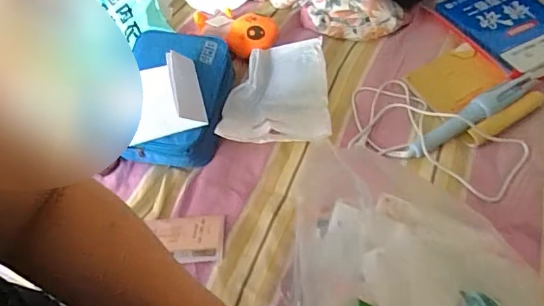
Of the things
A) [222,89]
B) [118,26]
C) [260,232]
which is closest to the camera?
[260,232]

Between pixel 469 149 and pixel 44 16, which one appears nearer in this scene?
pixel 469 149

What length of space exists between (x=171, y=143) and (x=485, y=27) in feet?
2.52

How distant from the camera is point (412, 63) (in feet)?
3.10

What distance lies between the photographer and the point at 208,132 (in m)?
0.82

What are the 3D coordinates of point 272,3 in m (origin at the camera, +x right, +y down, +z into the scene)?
(0.003, -0.399, 1.165)

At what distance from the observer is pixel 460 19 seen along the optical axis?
1.06m

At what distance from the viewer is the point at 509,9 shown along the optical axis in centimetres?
103.9

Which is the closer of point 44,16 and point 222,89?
point 222,89

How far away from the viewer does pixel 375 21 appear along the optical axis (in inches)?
40.11

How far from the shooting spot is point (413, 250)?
1.903ft

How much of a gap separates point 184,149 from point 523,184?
619 millimetres

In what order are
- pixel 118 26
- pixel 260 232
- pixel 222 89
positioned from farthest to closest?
pixel 118 26 > pixel 222 89 > pixel 260 232

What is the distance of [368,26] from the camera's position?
3.376 feet

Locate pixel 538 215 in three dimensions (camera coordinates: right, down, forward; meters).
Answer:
(0.450, 0.105, 0.723)

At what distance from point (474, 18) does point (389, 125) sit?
1.313 ft

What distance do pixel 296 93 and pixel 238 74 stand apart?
0.554ft

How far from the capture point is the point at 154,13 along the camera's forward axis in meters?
1.10

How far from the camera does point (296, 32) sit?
1.10 meters

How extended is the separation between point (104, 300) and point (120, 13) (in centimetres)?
93.6

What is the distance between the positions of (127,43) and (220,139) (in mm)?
454

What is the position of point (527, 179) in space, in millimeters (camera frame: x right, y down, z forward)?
(459, 47, 769)
